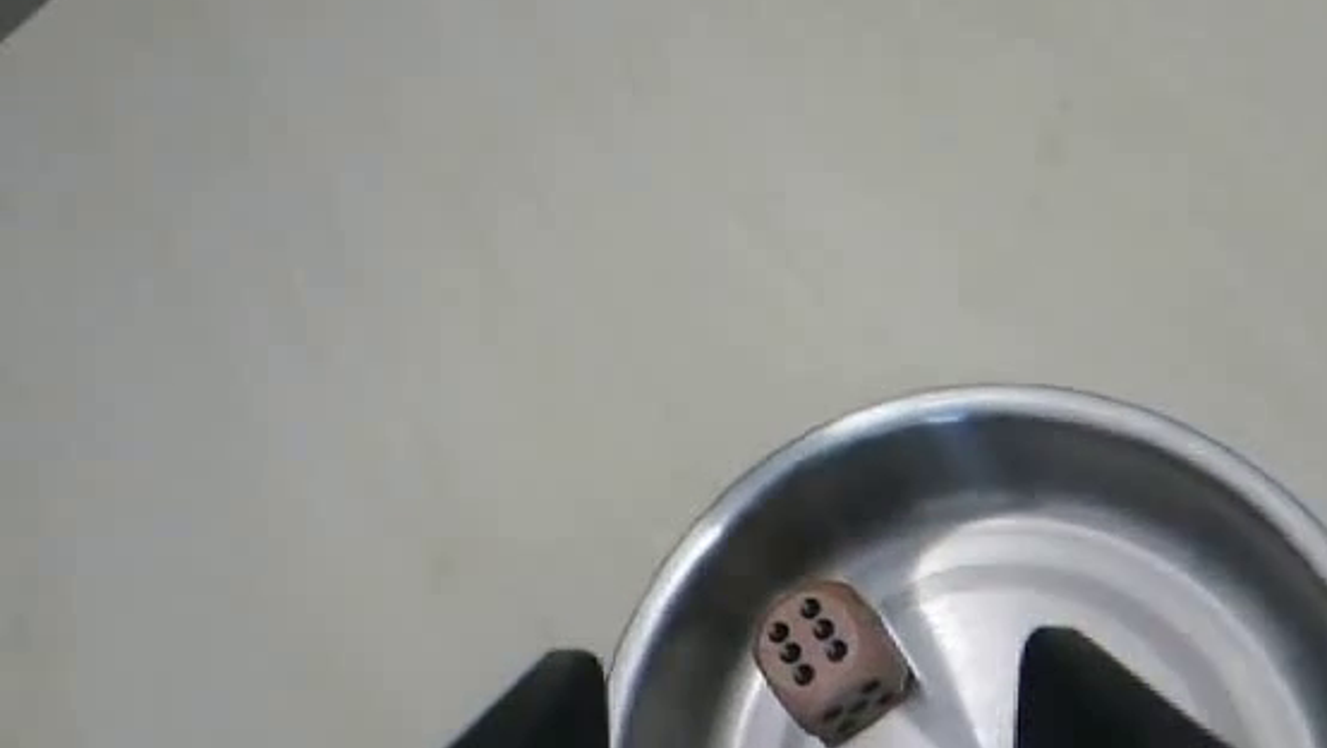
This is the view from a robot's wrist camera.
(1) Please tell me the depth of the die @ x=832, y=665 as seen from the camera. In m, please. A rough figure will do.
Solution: Its depth is about 0.28 m.
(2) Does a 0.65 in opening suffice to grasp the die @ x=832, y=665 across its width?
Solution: No
